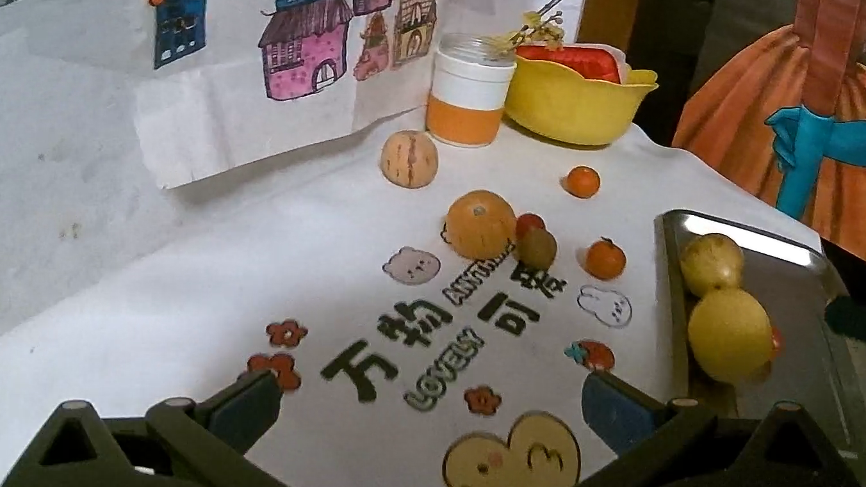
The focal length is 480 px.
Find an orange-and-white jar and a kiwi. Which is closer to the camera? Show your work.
Orange-and-white jar: at (470, 99), depth: about 44.8 cm
Kiwi: at (538, 246), depth: about 31.6 cm
Depths: 31.6 < 44.8
Closer: kiwi
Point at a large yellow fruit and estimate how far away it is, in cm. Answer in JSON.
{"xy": [727, 336], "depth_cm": 23.4}
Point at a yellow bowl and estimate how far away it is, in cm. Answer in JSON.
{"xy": [574, 106], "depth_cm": 47.6}
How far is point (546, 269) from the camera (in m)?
0.321
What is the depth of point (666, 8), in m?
0.683
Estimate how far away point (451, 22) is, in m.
0.458
